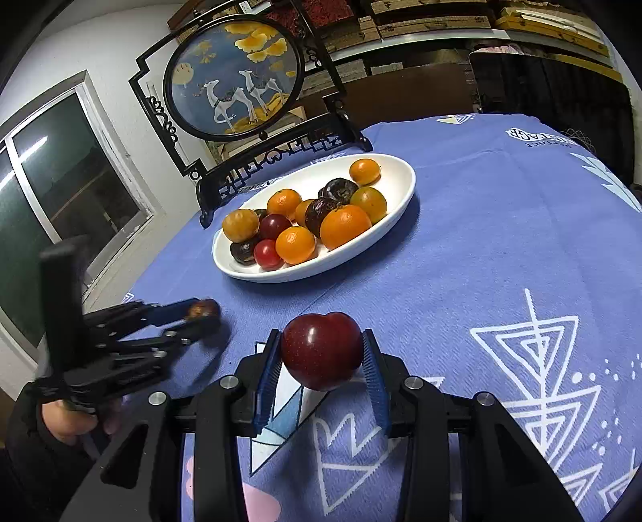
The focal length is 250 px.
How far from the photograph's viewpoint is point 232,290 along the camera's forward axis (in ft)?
0.880

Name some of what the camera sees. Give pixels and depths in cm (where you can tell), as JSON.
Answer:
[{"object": "window", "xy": [60, 173]}, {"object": "deer painting", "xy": [237, 80], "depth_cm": 37.3}, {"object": "dark red plum", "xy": [321, 349], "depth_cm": 10.2}]

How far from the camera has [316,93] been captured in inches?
39.22

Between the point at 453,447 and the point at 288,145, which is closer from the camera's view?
the point at 453,447

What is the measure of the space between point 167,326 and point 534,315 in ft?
1.184

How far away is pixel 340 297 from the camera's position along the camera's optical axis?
203 mm

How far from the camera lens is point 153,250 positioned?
45.20 inches

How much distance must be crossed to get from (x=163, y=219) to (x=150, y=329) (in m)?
1.207

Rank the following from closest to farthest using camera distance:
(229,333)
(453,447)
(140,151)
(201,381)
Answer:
(453,447)
(201,381)
(229,333)
(140,151)

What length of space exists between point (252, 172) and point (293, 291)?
0.394 m

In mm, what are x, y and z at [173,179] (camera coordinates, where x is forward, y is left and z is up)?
(1210, 894, 563)

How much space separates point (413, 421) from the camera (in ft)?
0.203

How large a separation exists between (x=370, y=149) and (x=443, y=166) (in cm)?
19.2

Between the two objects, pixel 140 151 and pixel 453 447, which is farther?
pixel 140 151

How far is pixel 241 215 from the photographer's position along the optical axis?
0.823 feet

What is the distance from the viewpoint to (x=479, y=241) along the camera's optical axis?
183 mm

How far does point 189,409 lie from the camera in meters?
0.066

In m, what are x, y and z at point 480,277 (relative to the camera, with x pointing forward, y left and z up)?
(0.160, -0.119, -0.003)
